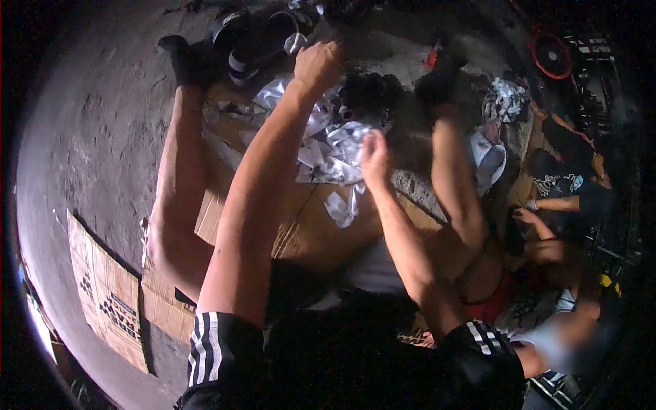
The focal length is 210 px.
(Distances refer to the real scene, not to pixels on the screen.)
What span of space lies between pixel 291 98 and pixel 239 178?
133mm

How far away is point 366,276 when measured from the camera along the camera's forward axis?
51.2cm

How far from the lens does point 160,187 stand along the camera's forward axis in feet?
1.118

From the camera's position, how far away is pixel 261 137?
0.787 feet

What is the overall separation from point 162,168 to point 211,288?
0.343 meters

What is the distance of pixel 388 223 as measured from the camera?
1.458ft

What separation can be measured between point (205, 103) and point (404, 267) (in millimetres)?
610

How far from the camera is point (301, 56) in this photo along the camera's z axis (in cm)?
29.7

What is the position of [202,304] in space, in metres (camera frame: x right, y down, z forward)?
(-0.135, 0.101, 0.168)

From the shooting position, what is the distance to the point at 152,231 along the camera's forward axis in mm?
320

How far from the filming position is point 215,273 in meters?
0.185

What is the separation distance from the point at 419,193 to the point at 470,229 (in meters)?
0.191

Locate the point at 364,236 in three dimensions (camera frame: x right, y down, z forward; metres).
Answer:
(0.078, 0.075, 0.536)

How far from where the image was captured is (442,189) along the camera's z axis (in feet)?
1.678

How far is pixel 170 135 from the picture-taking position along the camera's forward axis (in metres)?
0.344

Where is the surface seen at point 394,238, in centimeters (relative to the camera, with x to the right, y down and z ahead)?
(12.8, 6.5, 43.1)
